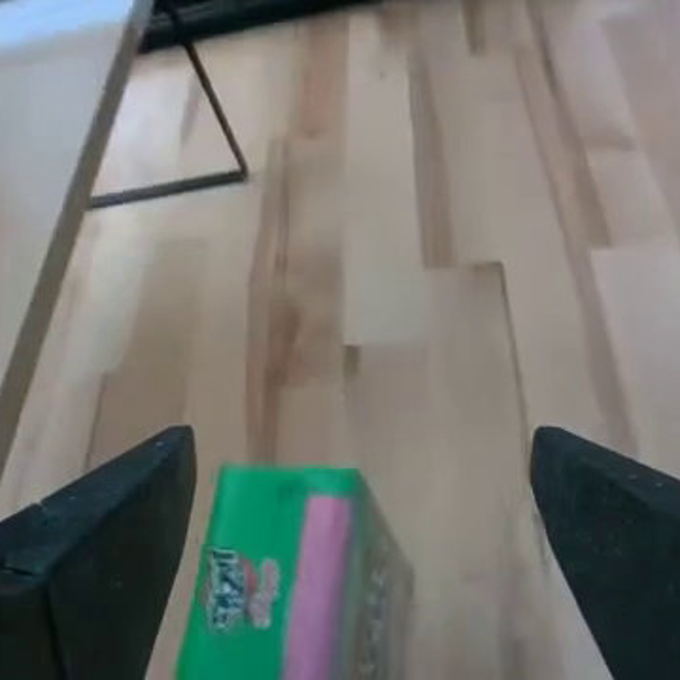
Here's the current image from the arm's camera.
Distance from the fingertips to the box @ (306,578): two inches.
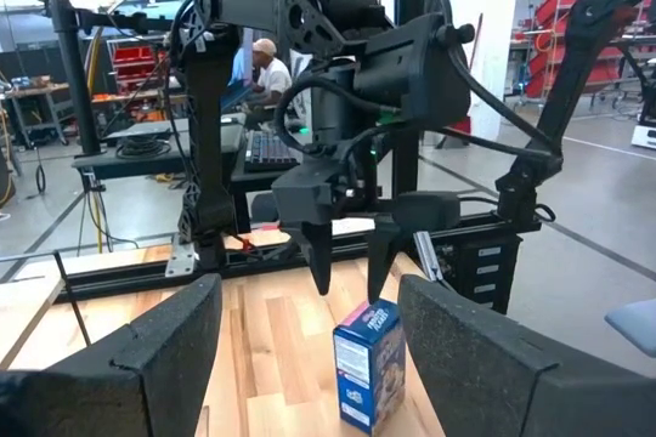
Distance from the fingertips to the blue cereal box @ (367,335): eleven inches.
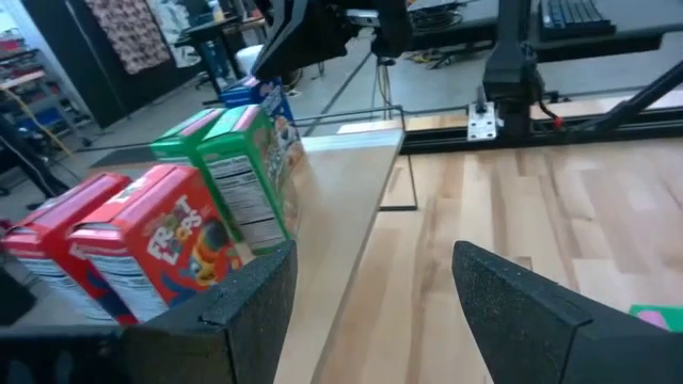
Distance from the fingertips to the green box @ (240,149): eight inches.
